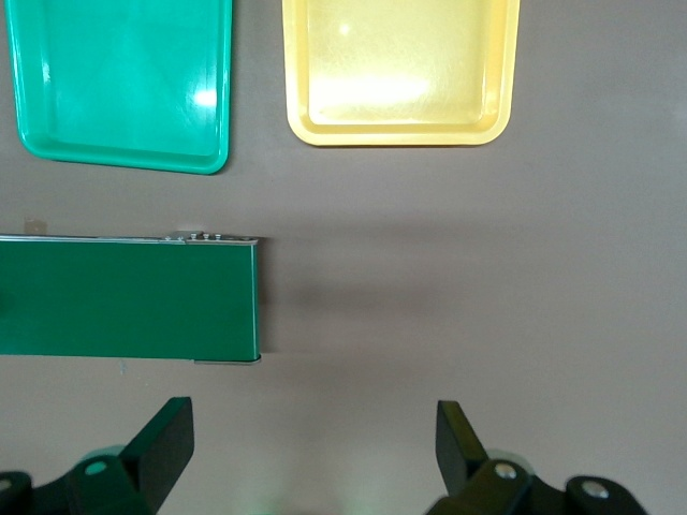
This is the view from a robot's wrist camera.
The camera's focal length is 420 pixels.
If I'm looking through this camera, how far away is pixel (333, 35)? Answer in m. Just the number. 0.491
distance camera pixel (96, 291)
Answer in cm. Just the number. 49.9
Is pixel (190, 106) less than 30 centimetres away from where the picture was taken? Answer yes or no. no
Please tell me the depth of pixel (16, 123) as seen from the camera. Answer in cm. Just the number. 50.1
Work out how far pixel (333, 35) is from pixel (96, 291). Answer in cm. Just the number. 41.9
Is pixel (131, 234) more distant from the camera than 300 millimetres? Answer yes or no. yes
